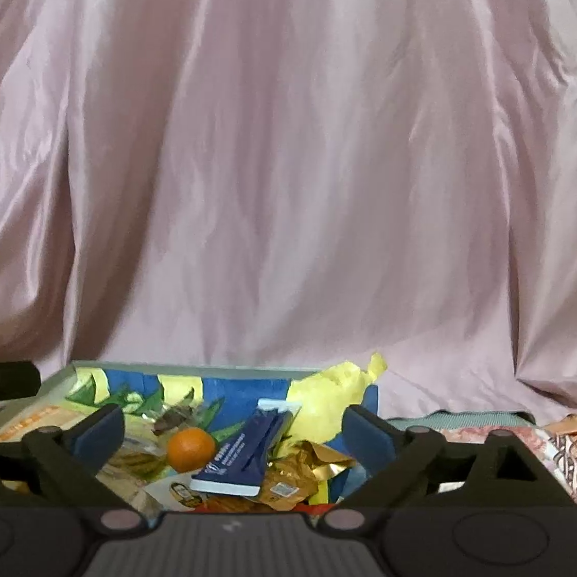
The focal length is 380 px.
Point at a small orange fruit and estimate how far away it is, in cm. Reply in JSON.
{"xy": [190, 448], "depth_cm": 25.4}
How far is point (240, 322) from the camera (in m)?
0.471
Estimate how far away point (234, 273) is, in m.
0.459
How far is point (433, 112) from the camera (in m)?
0.338
